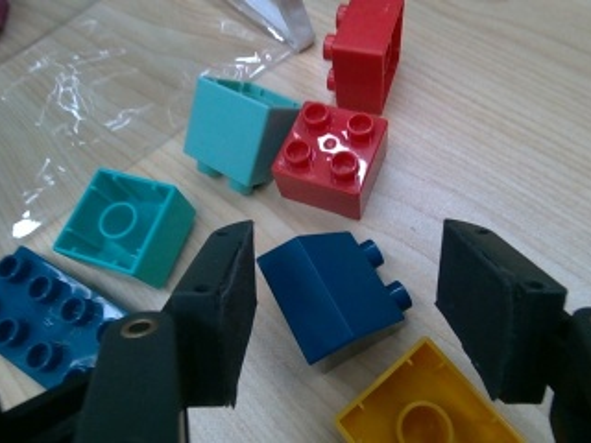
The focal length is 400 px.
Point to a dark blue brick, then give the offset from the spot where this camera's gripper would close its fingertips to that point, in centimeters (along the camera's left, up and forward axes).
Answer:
(324,296), offset (0.7, -1.2, -1.1)

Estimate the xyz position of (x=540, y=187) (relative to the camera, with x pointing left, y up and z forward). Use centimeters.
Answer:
(-8.6, 1.2, 13.6)

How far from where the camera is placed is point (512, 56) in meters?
0.161

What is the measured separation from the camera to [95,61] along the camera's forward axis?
0.199 metres

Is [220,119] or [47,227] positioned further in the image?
[47,227]

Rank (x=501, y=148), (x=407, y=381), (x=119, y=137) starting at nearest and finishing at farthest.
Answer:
1. (x=407, y=381)
2. (x=501, y=148)
3. (x=119, y=137)

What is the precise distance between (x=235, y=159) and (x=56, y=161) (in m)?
0.090

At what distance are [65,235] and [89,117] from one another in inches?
2.97

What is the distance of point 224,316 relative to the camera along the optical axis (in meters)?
0.069

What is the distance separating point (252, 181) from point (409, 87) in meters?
0.077

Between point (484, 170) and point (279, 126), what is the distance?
75mm

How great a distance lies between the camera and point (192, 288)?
6.9 cm

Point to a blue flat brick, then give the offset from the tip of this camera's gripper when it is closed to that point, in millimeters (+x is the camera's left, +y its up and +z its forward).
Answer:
[21,312], offset (106, -24, 26)

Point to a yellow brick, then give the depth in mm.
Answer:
(422,410), 95 mm

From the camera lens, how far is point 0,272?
141 millimetres

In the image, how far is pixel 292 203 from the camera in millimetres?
149

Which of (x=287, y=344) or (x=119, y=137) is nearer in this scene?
(x=287, y=344)

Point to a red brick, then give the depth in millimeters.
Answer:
(333, 157), 128 millimeters

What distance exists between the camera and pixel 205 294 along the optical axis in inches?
2.65

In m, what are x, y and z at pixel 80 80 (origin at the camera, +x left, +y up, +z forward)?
(0.103, 0.067, 0.195)

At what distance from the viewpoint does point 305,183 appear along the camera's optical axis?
134 millimetres
